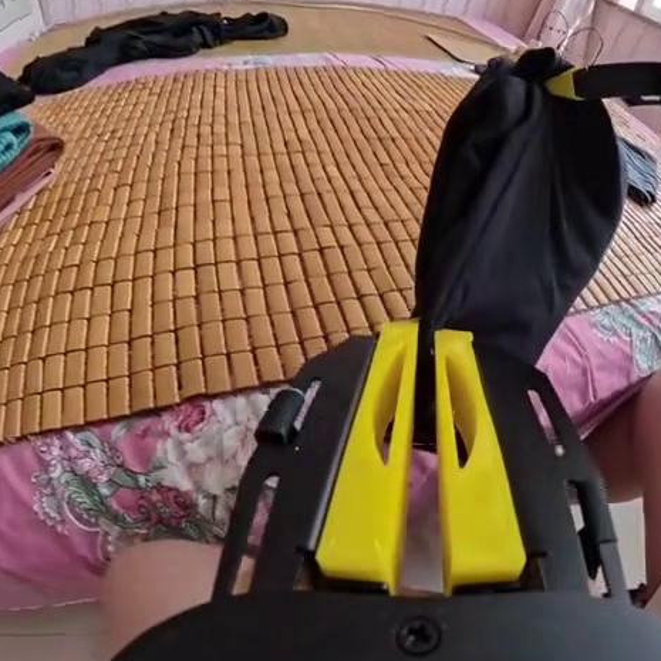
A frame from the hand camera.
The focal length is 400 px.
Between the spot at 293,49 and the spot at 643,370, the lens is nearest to the spot at 643,370.
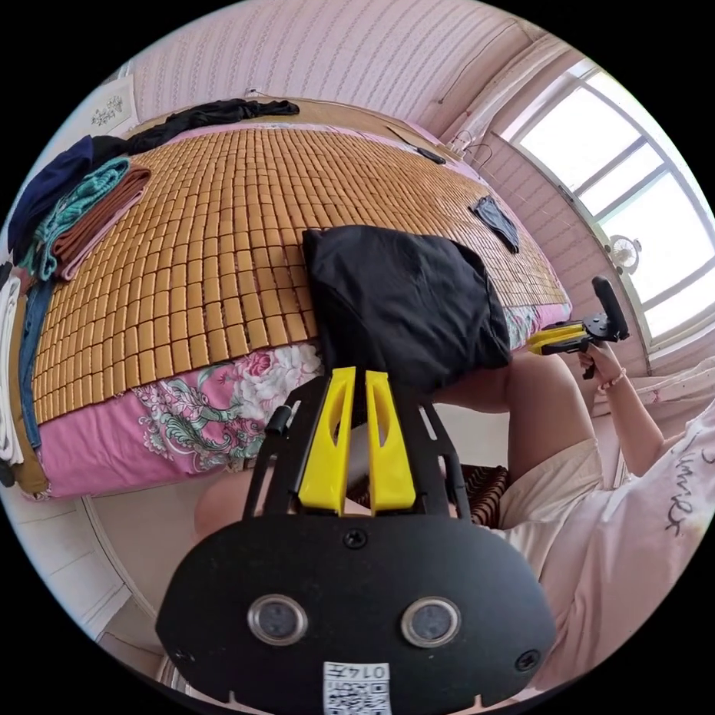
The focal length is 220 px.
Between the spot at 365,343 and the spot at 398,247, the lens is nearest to the spot at 365,343.
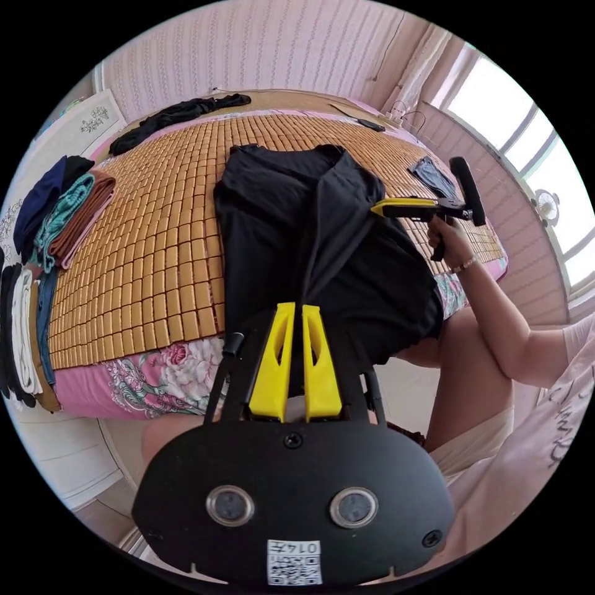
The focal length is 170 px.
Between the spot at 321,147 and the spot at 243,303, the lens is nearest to the spot at 243,303.
